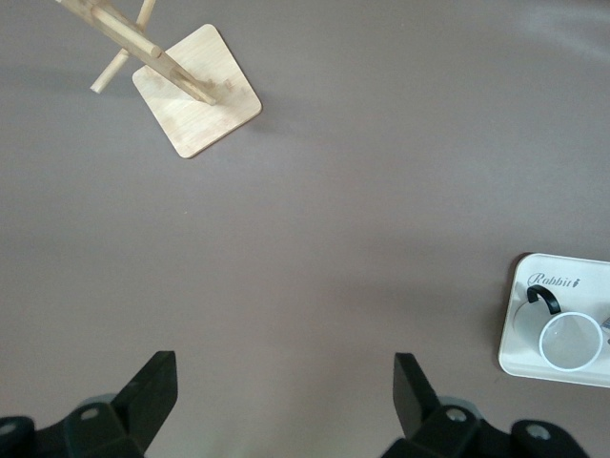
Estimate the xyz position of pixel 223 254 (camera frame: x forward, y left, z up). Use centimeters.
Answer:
(63.9, 14.6, -3.7)

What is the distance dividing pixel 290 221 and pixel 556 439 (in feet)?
1.804

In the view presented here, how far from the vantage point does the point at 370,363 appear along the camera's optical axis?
0.657 meters

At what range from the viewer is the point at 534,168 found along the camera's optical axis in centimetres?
60.9

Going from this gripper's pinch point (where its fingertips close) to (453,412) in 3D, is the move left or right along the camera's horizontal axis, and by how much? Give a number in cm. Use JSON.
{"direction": "right", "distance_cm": 5.2}

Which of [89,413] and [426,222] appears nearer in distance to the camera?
[89,413]

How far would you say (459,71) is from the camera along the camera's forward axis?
0.593 m

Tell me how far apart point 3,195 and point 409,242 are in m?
0.706

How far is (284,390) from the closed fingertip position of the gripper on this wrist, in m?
0.551

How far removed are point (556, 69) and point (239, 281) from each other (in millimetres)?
626

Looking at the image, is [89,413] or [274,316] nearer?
[89,413]

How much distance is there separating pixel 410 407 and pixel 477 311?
1.914ft

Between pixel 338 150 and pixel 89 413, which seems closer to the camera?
pixel 89 413

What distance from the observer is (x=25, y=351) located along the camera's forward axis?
669 mm

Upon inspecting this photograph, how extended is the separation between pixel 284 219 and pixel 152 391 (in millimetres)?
507

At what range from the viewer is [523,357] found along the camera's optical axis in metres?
0.640

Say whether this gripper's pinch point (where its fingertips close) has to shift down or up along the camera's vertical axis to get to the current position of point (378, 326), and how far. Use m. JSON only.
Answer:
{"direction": "down", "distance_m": 0.102}

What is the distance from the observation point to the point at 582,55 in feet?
1.922

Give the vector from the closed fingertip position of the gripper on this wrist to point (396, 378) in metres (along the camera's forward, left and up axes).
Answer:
(-0.020, -0.045, 0.005)

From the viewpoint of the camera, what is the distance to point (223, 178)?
0.623 metres

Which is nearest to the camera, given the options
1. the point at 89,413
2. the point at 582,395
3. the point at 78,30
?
the point at 89,413

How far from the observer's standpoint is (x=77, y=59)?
60.6cm

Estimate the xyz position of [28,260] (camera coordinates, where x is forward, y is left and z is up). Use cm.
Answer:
(64.8, 49.6, -4.8)

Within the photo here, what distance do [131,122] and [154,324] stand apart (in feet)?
1.157

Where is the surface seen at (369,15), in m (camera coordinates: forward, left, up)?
(0.586, -0.098, 0.347)

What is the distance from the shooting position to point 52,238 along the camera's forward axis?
642mm

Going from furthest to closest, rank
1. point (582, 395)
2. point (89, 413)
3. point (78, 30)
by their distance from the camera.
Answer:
point (582, 395) → point (78, 30) → point (89, 413)
